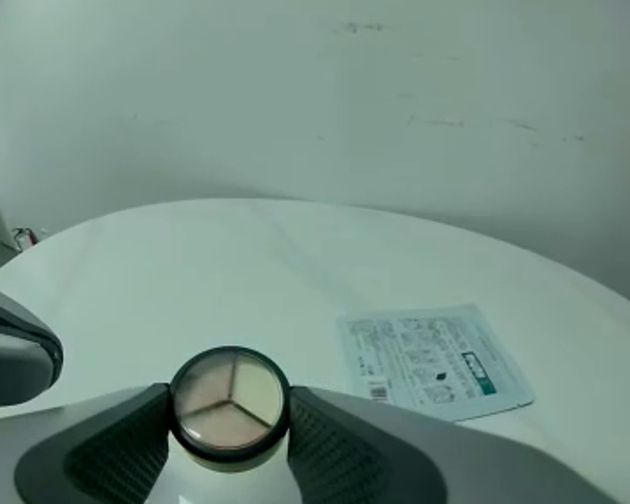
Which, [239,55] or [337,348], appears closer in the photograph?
[337,348]

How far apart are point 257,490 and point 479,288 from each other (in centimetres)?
30.0

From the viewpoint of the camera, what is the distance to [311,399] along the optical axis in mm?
95

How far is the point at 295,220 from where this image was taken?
0.45 meters

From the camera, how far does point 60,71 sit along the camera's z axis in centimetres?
53.1

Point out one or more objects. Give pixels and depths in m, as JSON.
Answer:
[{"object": "small round compact", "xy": [230, 408], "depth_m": 0.093}]

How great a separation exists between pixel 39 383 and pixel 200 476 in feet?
0.36

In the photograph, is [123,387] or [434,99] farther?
[434,99]

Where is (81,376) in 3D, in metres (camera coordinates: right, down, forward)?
(-0.185, 0.106, 0.149)

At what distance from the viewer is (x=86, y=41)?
1.521 feet

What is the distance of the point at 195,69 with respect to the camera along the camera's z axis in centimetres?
46.4

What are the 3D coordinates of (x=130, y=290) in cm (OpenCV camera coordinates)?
(-21.2, 4.5, 25.7)

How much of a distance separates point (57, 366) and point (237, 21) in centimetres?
59.0

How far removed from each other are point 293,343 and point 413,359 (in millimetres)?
97

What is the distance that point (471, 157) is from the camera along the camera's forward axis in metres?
0.42

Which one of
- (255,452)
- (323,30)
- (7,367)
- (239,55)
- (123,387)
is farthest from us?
(239,55)

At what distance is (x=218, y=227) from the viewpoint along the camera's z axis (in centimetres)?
42.0

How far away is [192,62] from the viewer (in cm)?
45.7
